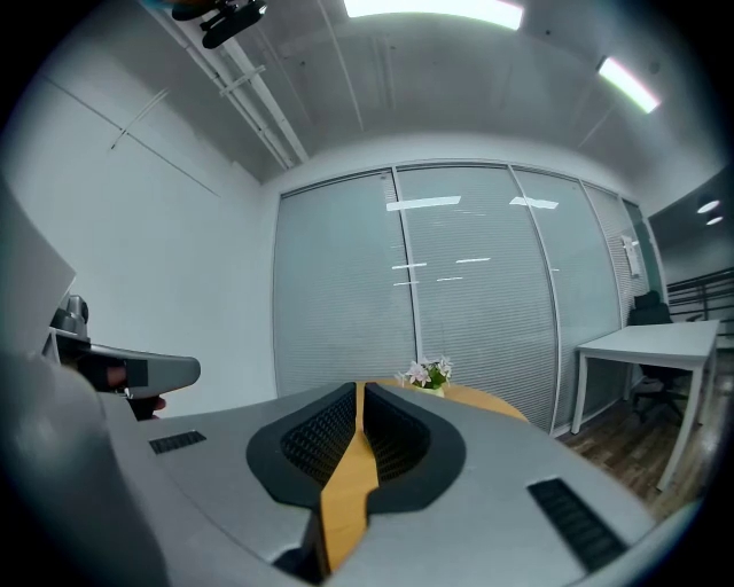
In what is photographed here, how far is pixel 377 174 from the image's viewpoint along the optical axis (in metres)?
1.231

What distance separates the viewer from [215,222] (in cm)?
92.1

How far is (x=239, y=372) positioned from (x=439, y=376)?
4.116ft

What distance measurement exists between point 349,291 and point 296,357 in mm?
603

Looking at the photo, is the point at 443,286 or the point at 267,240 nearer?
the point at 443,286

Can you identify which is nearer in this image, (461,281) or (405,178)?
(461,281)

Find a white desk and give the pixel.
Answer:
(642, 343)

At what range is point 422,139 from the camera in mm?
1191

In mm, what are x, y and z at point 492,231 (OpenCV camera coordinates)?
(904, -469, 1028)

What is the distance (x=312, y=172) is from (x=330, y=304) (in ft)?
3.919

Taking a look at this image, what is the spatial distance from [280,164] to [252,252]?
34.63 inches

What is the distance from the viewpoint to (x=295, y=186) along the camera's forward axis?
4.338ft

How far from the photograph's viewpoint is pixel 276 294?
1.243 m

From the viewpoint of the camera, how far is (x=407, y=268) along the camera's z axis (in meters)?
1.104

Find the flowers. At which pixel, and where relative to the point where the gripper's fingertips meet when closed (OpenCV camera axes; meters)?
(426,374), offset (0.231, 0.234, 0.484)

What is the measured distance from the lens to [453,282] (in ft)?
3.425

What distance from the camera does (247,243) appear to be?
1237 millimetres

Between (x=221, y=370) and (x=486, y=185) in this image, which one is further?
(x=486, y=185)

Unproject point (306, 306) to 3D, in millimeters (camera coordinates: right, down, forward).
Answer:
(-415, 70, 1187)
